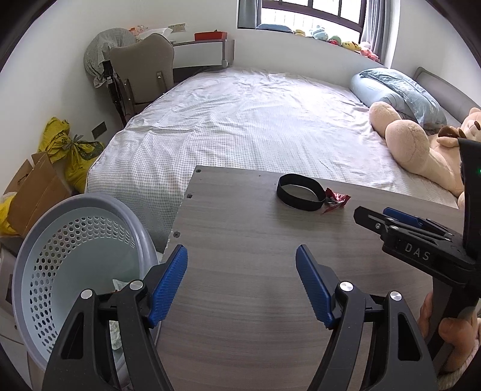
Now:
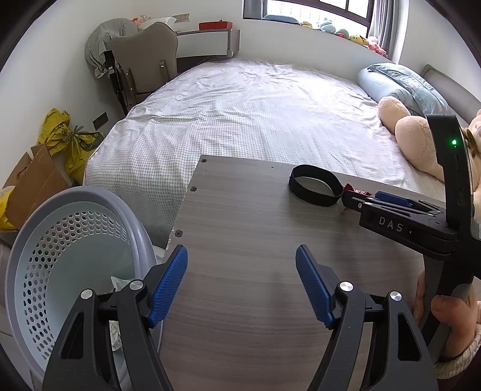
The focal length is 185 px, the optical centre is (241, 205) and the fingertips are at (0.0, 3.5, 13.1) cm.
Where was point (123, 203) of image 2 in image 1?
[127, 208]
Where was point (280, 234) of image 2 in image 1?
[268, 234]
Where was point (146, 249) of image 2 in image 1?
[149, 251]
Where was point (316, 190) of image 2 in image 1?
[301, 196]
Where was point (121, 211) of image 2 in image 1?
[126, 215]
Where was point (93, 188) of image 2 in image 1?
[98, 195]
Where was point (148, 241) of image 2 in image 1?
[151, 243]
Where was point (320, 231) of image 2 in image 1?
[305, 232]
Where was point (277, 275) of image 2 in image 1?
[271, 276]
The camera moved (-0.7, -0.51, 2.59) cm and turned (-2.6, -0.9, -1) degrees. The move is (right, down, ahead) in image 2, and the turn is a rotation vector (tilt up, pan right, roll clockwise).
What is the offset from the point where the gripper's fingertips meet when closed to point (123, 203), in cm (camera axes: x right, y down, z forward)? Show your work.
In image 1: (127, 208)
Lens distortion: too large to triangulate
Depth by eye ≈ 16.7 cm
Right of the camera ≈ -12.4 cm
Down from the camera ≈ -0.2 cm
Offset = (right, down, depth) - fingertips = (-12.4, -0.2, 16.7) - (0.0, 3.5, 13.1) = (-12.4, -3.7, 3.6) cm
Between the fingers? no
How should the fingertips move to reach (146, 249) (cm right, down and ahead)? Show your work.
In image 1: (149, 251)
Lens distortion: too large to triangulate
Depth by eye ≈ 14.2 cm
Right of the camera ≈ -8.2 cm
Down from the camera ≈ 3.8 cm
Offset = (right, down, depth) - fingertips = (-8.2, 3.8, 14.2) - (0.0, 3.5, 13.1) = (-8.2, 0.3, 1.1) cm
Between the fingers? no
